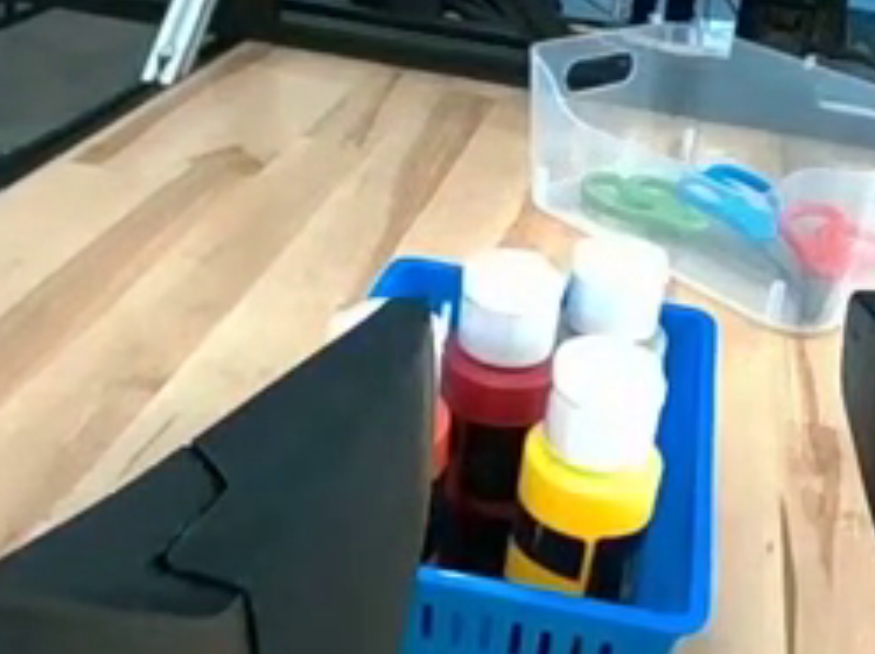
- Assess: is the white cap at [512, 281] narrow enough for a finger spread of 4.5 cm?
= Yes
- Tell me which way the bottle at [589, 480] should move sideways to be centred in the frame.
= left
